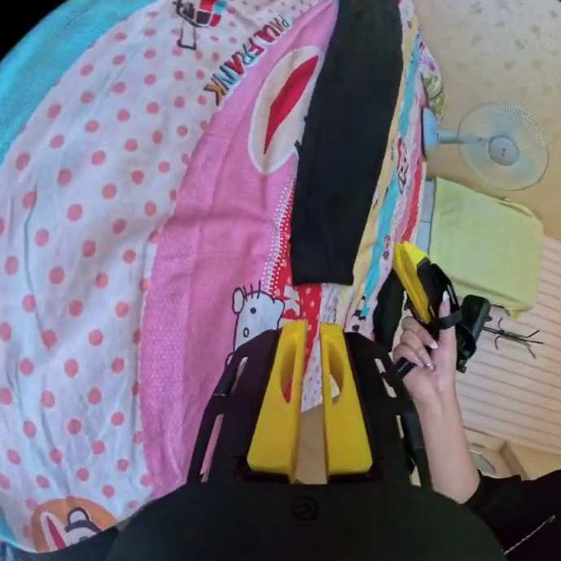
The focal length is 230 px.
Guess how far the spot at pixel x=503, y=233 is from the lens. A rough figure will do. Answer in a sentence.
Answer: From the viewpoint of this photo, the spot at pixel x=503, y=233 is 1391 mm away.
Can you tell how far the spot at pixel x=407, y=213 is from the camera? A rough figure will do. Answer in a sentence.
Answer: Judging by eye, the spot at pixel x=407, y=213 is 753 mm from the camera.
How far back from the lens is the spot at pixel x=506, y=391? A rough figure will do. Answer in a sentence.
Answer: The photo places the spot at pixel x=506, y=391 at a depth of 1373 mm.
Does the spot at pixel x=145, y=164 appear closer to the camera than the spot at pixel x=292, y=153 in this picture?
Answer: Yes.
